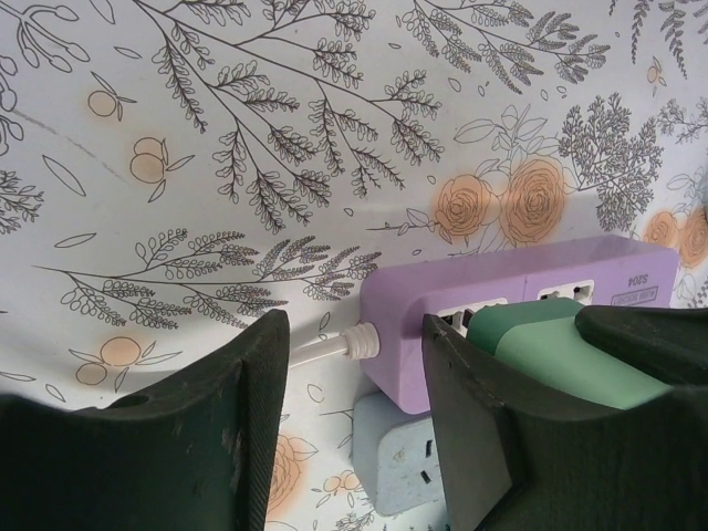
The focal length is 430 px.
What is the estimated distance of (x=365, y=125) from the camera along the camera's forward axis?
156 mm

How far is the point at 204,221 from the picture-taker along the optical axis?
0.465ft

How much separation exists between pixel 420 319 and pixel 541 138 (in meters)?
0.11

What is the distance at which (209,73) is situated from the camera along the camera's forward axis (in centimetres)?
13.1

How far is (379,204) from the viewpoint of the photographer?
167 mm

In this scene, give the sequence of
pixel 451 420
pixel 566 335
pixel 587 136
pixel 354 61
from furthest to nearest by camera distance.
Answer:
pixel 587 136 → pixel 354 61 → pixel 566 335 → pixel 451 420

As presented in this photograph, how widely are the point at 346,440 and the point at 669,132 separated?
0.759 ft

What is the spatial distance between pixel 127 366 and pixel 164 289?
0.03 m

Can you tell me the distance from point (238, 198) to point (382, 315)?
0.216 ft

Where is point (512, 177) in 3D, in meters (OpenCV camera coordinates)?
(0.072, -0.039, 0.192)

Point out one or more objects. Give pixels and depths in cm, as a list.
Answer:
- blue-grey socket cube [415, 454]: 17.3 cm
- plug [553, 343]: 11.3 cm

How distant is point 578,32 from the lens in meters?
0.18

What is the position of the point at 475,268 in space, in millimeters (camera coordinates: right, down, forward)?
(51, 1, 176)

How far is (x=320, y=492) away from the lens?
0.19 meters

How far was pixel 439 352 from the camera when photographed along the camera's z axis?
11.2cm

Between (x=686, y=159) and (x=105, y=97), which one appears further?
(x=686, y=159)

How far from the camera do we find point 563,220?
0.21 m

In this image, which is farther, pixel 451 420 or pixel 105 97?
pixel 105 97
